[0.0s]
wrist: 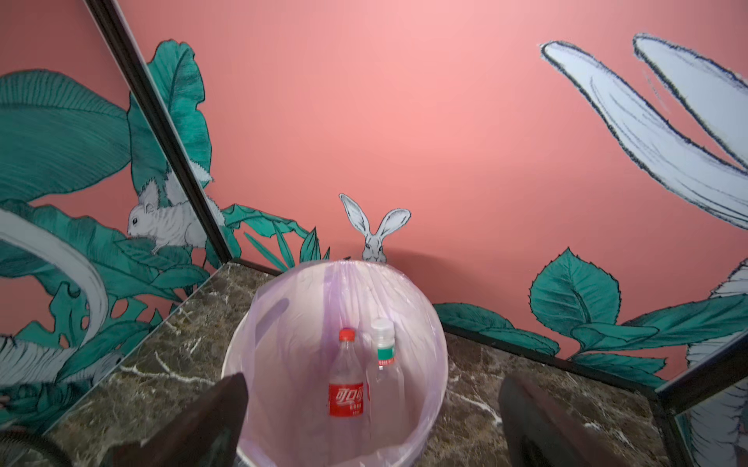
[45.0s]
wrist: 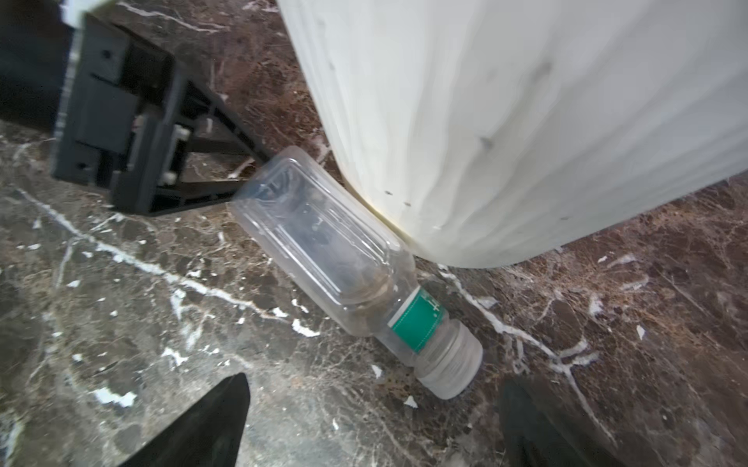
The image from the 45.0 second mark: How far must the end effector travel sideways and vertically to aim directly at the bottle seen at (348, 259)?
0.4 inches to the left, 0.6 inches up
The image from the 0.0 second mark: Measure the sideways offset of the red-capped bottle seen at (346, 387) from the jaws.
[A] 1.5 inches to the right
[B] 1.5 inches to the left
B
